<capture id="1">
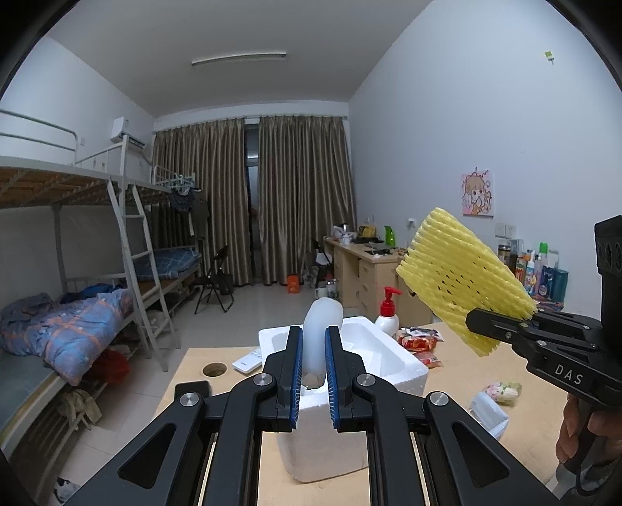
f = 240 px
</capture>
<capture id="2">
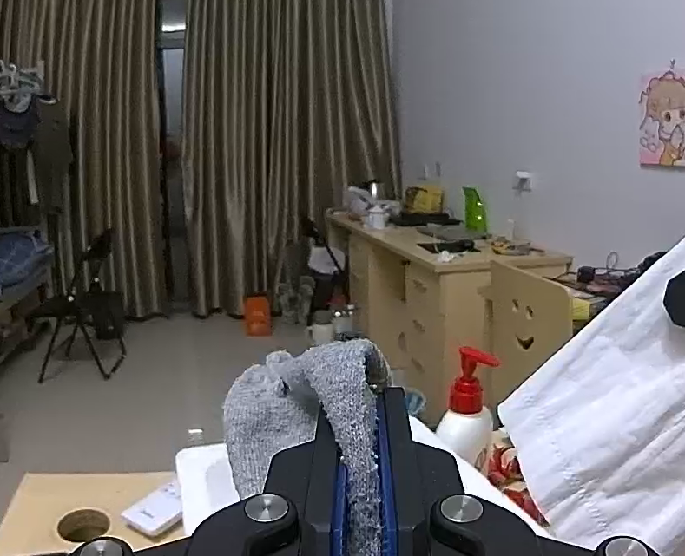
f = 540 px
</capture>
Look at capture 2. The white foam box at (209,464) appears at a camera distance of 303 mm.
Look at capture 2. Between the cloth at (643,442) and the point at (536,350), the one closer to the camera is the cloth at (643,442).
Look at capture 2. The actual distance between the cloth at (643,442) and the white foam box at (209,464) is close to 241 mm.
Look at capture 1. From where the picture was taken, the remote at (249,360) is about 478 mm away.
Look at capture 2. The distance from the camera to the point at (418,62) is 3057 mm.
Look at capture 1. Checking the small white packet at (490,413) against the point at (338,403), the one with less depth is the point at (338,403).
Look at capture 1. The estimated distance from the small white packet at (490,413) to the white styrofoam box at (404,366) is 216 mm.
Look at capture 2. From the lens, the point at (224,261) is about 3440 mm away.
